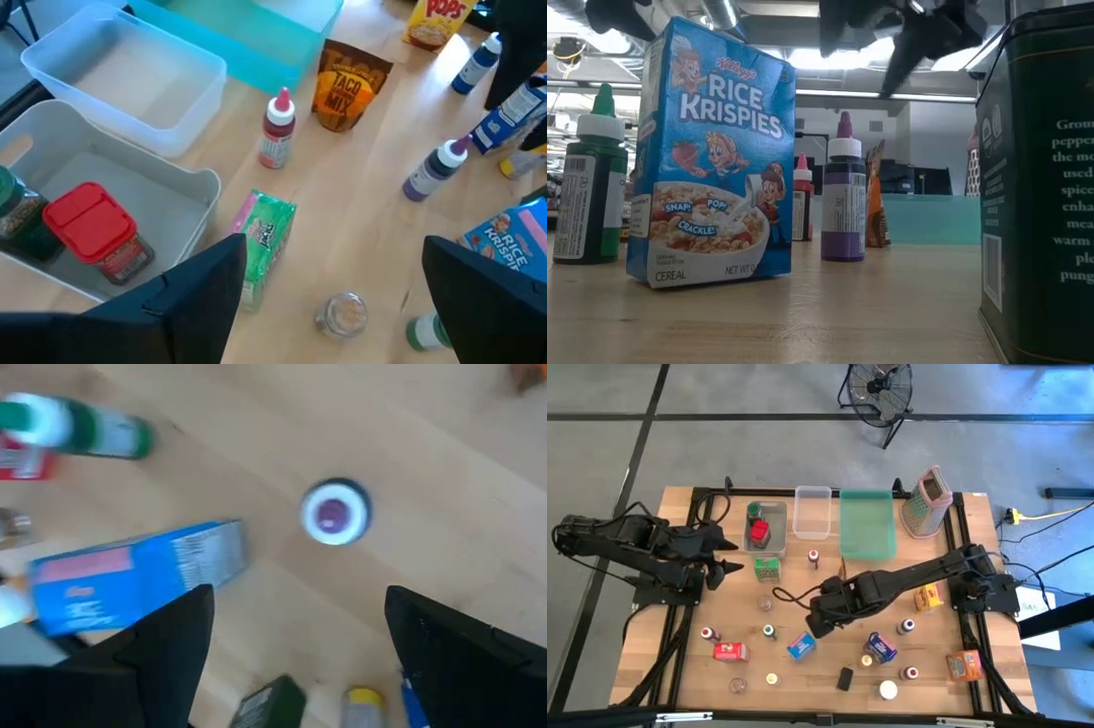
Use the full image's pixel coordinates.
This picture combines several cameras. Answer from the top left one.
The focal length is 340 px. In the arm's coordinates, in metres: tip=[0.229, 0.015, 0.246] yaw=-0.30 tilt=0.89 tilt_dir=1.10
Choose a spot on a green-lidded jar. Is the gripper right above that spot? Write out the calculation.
Green-lidded jar: pixel (4, 208)
Spot straight below the gripper: (258, 339)
Gap right in the picture ≈ -0.199 m
Gap up in the picture ≈ 0.070 m
Picture right, in the arm's axes = (cos(yaw), sin(yaw)) = (cos(-0.30), sin(-0.30)) = (0.955, -0.296)
Picture up, in the arm's axes = (-sin(yaw), cos(yaw)) = (0.296, 0.955)
Move = gap right × picture right + gap up × picture up = -0.199 × (0.955, -0.296) + 0.070 × (0.296, 0.955) = (-0.169, 0.126) m
Goal = tip + move = (0.229, 0.015) + (-0.169, 0.126) = (0.060, 0.141) m
Length of the move = √((-0.169)² + 0.126²) = 0.211 m
Lined up (within 0.02 m)? 0.211 ≥ 0.02, so no
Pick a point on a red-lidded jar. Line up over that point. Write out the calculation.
Red-lidded jar: pixel (97, 229)
Spot straight below the gripper: (258, 339)
Gap right in the picture ≈ -0.140 m
Gap up in the picture ≈ 0.068 m
Picture right, in the arm's axes = (cos(yaw), sin(yaw)) = (cos(-0.30), sin(-0.30)) = (0.955, -0.296)
Picture up, in the arm's axes = (-sin(yaw), cos(yaw)) = (0.296, 0.955)
Move = gap right × picture right + gap up × picture up = -0.140 × (0.955, -0.296) + 0.068 × (0.296, 0.955) = (-0.114, 0.106) m
Goal = tip + move = (0.229, 0.015) + (-0.114, 0.106) = (0.115, 0.121) m
Length of the move = √((-0.114)² + 0.106²) = 0.156 m
Lined up to begin with (within 0.02 m)? 0.156 ≥ 0.02, so no
